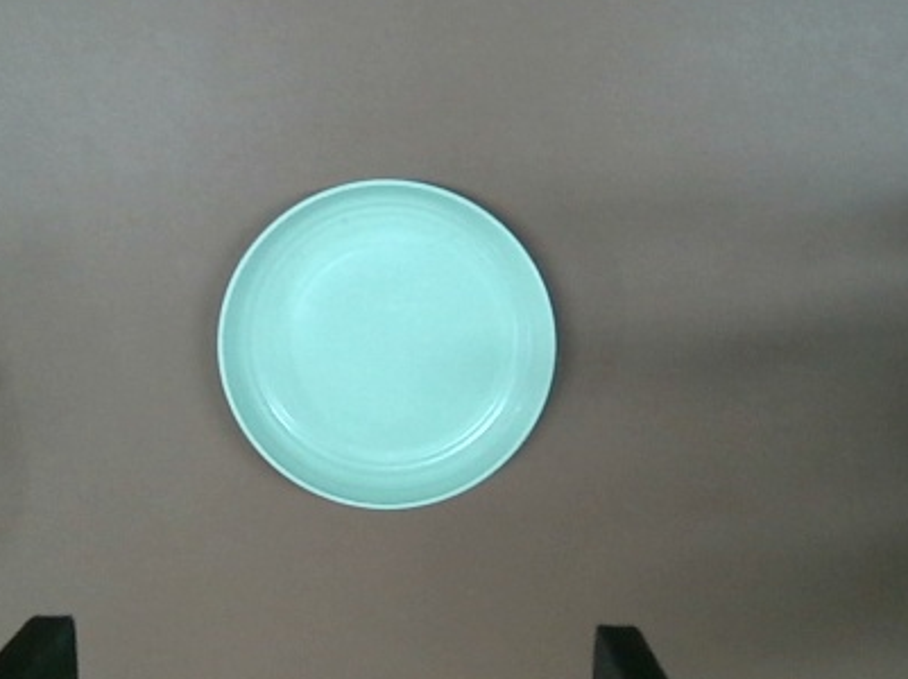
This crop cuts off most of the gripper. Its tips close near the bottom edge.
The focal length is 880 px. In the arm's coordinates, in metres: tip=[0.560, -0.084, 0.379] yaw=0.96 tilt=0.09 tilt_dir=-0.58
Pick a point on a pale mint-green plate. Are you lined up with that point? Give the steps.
Pale mint-green plate: at (388, 327)
Going straight down, the gripper lands at: (373, 333)
Error right in the picture: about 0.009 m
Error up in the picture: about 0.004 m
Picture right, in the arm's axes = (cos(yaw), sin(yaw)) = (cos(0.96), sin(0.96)) = (0.574, 0.819)
Picture up, in the arm's axes = (-sin(yaw), cos(yaw)) = (-0.819, 0.574)
Move = error right * picture right + error up * picture up = 0.009 * (0.574, 0.819) + 0.004 * (-0.819, 0.574) = (0.002, 0.010) m
New position = tip + move = (0.560, -0.084) + (0.002, 0.010) = (0.562, -0.074) m
Distance to move = sqrt(0.002^2 + 0.010^2) = 0.010 m
Lined up (within 0.02 m)? 0.010 < 0.02, so yes
